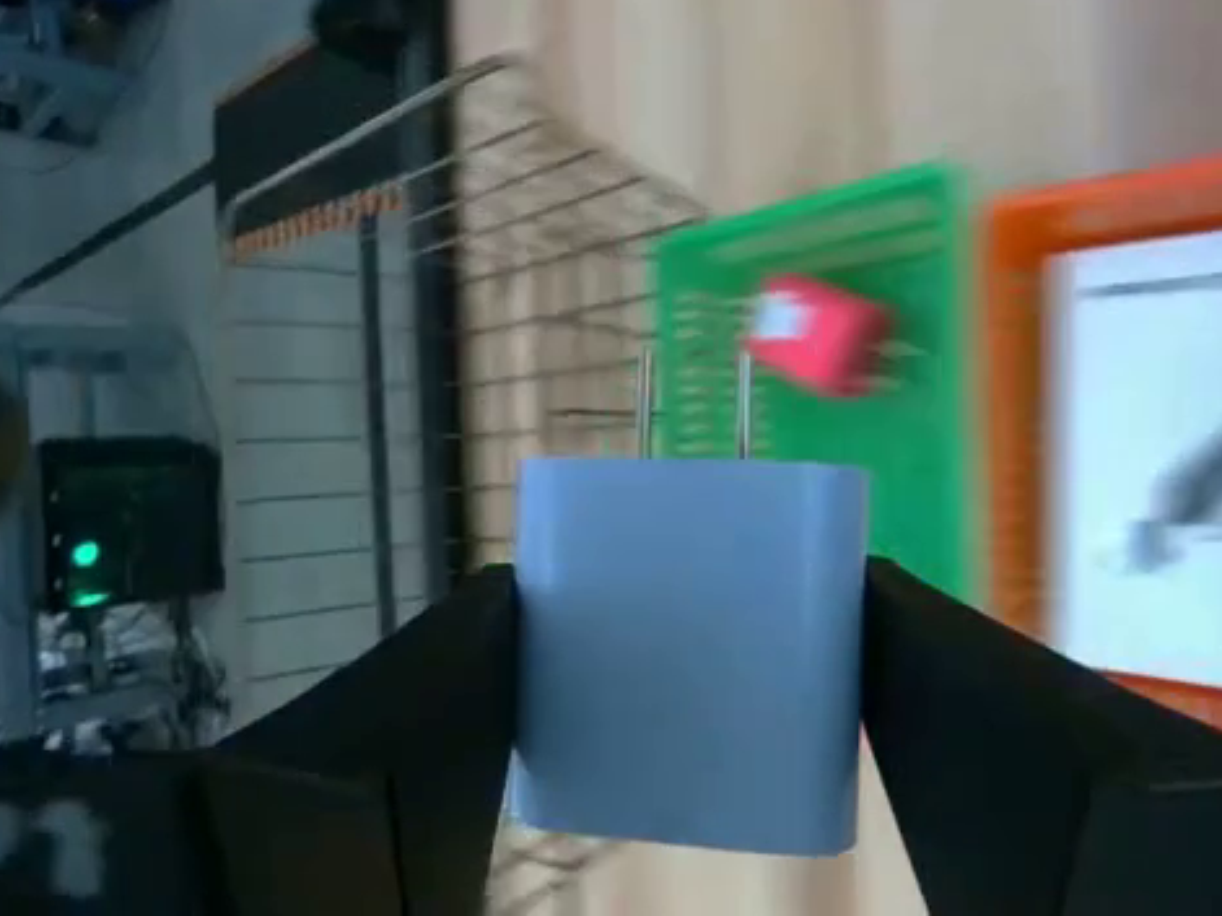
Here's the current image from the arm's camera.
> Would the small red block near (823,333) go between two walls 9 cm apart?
yes
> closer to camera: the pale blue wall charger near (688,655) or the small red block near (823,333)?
pale blue wall charger
